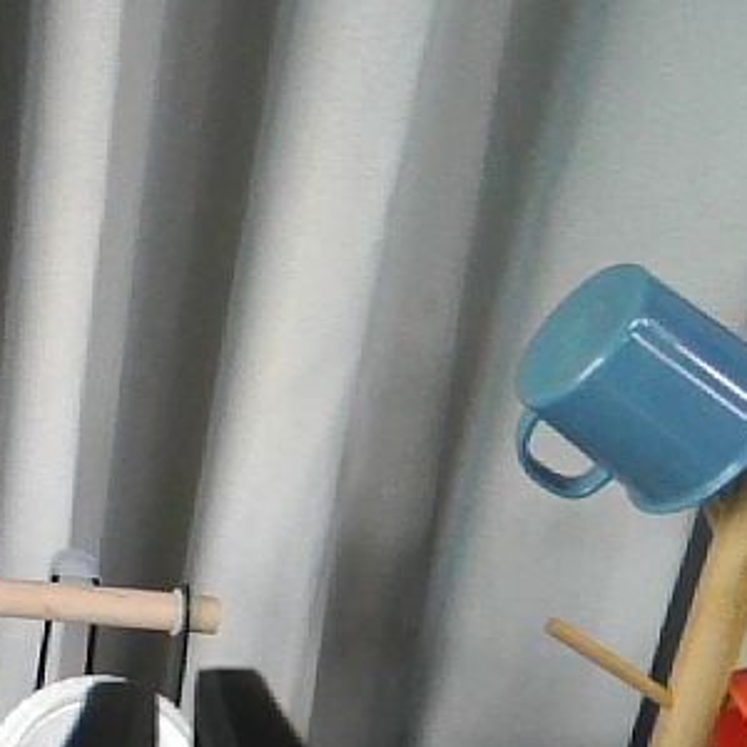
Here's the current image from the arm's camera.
A grasp on the blue mug requires a jaw opening of about 9.3 cm.
